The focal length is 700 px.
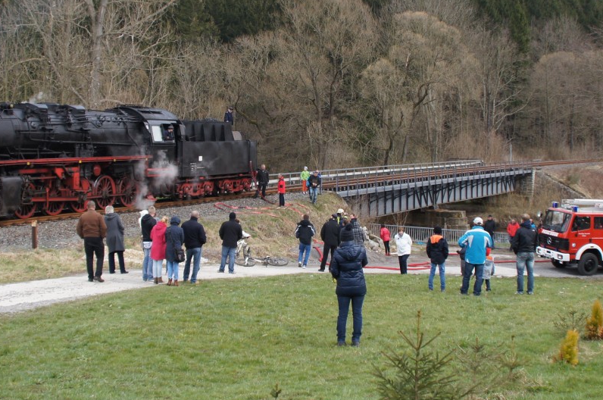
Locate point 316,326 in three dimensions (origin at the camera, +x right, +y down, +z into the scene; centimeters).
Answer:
(27, 227, 1259)

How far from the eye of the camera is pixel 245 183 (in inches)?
1430

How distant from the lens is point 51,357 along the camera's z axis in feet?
35.6

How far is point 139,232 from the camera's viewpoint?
24914 mm

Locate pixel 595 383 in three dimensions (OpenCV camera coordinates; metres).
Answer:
(3.66, 2.29, 8.74)

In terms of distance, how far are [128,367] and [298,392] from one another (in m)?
2.93

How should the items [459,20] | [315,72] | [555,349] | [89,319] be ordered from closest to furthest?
1. [555,349]
2. [89,319]
3. [315,72]
4. [459,20]

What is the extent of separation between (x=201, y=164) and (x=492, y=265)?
1800 centimetres

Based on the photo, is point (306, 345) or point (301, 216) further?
point (301, 216)

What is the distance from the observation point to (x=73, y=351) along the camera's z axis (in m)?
11.2

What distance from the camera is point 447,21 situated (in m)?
66.3

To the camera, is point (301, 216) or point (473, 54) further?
point (473, 54)

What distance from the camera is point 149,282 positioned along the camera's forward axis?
17924 millimetres

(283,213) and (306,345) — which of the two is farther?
(283,213)

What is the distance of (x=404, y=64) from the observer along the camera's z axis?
55740mm

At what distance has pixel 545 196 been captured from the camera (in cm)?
6130

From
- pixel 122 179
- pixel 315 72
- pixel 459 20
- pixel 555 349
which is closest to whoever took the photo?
pixel 555 349

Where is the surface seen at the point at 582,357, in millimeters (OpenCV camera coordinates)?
(4015, 2243, 10011)

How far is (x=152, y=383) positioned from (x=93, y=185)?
1851cm

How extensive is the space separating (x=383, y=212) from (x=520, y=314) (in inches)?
1242

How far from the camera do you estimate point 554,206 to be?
28643 millimetres

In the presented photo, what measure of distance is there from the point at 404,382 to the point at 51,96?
1403 inches

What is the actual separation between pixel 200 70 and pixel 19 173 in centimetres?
3072
